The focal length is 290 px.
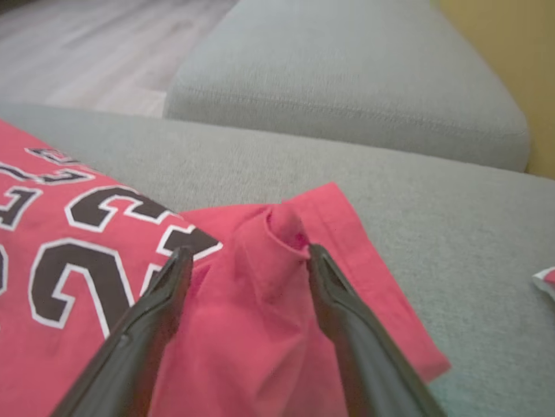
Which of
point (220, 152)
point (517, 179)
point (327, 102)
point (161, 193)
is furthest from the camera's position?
point (327, 102)

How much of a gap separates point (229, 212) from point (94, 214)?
6.9 cm

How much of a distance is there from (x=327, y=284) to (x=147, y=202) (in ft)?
0.35

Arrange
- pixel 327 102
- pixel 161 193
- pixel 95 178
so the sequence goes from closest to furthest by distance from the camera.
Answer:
pixel 95 178 → pixel 161 193 → pixel 327 102

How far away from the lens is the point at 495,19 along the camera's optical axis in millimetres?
647

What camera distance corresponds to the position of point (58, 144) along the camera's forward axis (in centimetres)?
22.1

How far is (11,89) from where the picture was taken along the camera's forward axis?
3.326 feet

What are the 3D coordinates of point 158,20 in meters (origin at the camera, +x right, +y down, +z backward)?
(-0.704, -1.109, -1.678)

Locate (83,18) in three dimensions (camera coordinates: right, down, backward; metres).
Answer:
(-1.155, -1.139, -1.630)

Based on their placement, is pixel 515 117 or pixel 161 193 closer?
pixel 161 193

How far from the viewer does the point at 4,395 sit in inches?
3.70

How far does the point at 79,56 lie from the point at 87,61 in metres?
0.09

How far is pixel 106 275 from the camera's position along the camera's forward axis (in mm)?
122

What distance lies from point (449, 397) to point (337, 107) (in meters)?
0.36

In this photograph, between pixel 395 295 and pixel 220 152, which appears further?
pixel 220 152

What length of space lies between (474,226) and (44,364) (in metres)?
0.26

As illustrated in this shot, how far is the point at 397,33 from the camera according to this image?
568 millimetres

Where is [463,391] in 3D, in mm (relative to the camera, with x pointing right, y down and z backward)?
(84, 82, -128)

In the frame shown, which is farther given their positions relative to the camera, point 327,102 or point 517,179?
point 327,102

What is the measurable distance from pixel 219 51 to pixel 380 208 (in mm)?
391

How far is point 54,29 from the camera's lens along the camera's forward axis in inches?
58.78

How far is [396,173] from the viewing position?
249 millimetres

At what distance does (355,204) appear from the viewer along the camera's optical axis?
0.21 m
